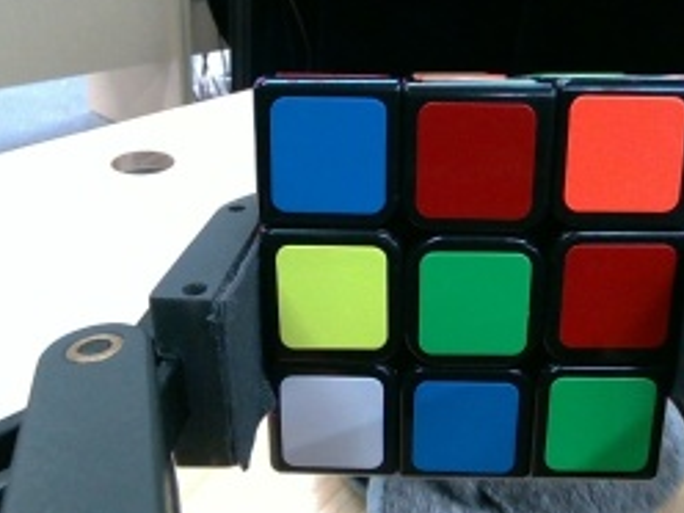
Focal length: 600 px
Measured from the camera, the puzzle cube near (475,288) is 8.9 cm away.
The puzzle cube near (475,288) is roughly 6.2 cm across.
